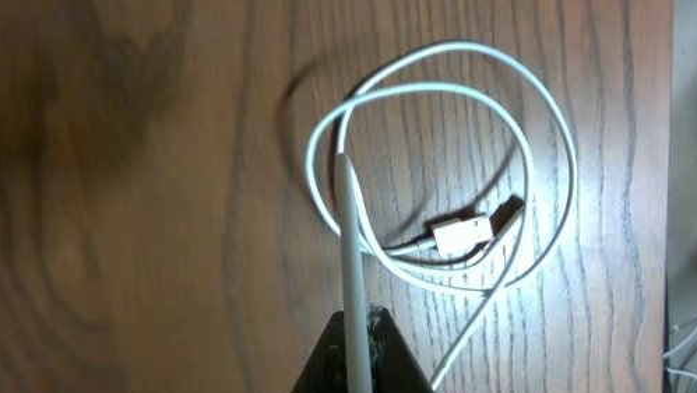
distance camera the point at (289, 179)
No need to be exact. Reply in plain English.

In this image, the depth of the point at (289, 179) is roughly 19 centimeters.

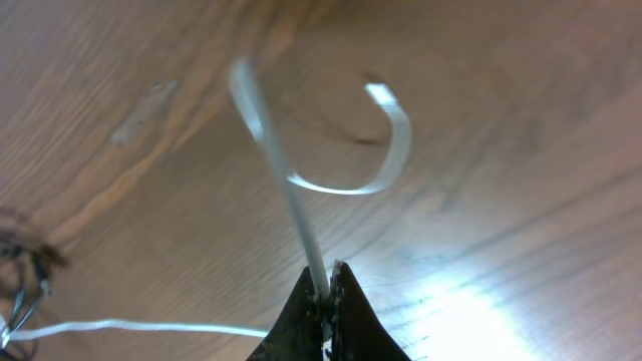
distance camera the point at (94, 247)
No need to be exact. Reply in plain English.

In this image, the depth of the point at (94, 247) is roughly 31 centimeters.

